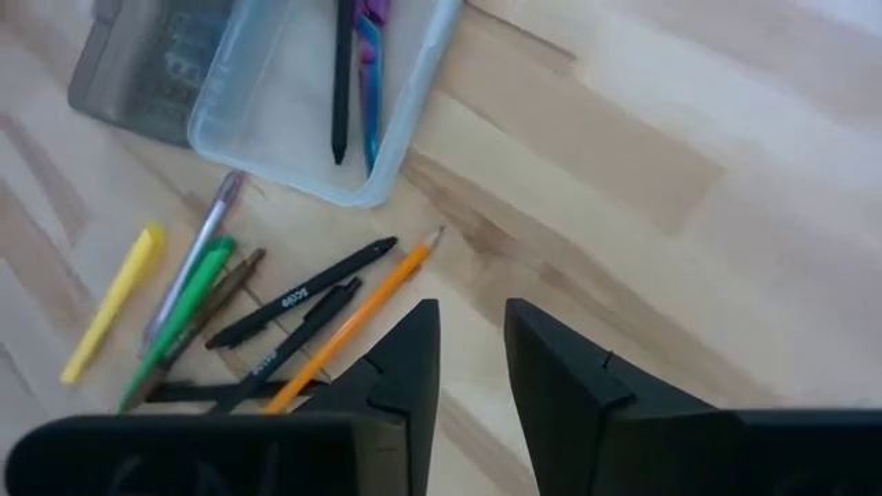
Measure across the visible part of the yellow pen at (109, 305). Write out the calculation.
True size ≈ 13.2 cm
Endpoints: (62, 379), (160, 227)
Apparent size = √((160 - 62)² + (379 - 227)²) = 181 px
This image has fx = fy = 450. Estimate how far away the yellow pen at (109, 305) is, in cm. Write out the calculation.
Depth = focal length · true size / apparent size = 450 · 13.2 / 181 = 32.8 cm
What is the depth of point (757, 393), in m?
0.201
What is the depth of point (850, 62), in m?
0.208
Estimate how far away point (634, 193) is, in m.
0.229
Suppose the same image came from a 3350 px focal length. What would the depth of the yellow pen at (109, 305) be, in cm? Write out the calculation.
Depth = focal length · true size / apparent size = 3350 · 13.2 / 181 = 244.3 cm
